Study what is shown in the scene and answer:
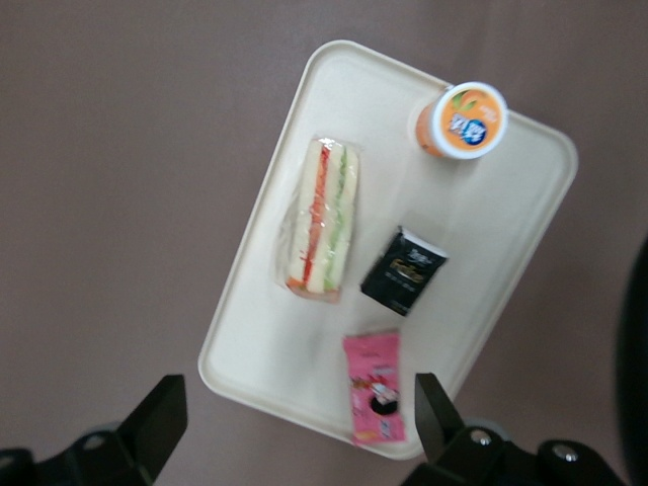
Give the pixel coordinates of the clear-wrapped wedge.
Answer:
(322,215)

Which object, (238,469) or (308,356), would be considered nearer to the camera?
(308,356)

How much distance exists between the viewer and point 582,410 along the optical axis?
421 mm

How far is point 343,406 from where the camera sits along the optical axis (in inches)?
17.00

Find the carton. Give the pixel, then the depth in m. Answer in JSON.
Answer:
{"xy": [404, 270], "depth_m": 0.366}

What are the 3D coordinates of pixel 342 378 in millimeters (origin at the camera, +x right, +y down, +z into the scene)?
(16, 146, 424)

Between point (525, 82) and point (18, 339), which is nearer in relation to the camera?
point (525, 82)

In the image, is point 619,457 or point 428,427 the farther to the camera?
point 619,457

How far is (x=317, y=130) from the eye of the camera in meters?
0.37

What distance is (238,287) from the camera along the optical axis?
406 mm

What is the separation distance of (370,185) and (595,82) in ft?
0.73

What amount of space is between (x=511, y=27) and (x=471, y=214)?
0.554ft

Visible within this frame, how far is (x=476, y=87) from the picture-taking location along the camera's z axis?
0.912ft

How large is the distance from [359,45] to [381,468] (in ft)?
1.48

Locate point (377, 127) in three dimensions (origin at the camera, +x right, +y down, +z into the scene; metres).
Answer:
(0.046, -0.110, 0.366)

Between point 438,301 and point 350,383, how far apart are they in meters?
0.12

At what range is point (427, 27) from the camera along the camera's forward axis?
0.35 meters

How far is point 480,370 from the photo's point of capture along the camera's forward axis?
416 mm

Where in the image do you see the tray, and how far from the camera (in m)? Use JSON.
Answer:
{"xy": [505, 254], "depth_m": 0.387}

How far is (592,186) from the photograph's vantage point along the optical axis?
369mm
